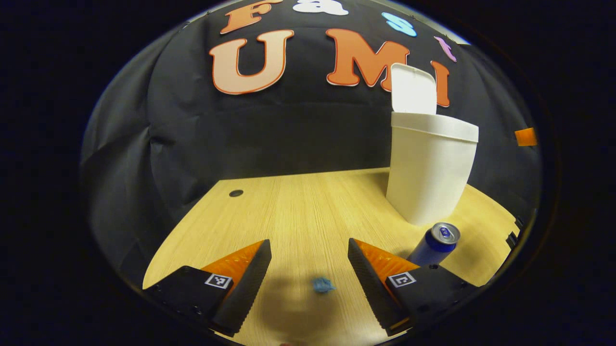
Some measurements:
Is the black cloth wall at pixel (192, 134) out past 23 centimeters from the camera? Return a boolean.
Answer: true
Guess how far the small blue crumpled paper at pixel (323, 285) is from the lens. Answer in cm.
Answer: ~19.9 centimeters
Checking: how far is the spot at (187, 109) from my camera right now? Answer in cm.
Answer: ~42.5 centimeters
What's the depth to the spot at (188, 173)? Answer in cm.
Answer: ~52.7 centimeters
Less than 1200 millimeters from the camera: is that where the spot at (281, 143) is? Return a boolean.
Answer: true
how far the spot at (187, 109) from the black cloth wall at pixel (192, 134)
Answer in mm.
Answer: ~130 millimeters
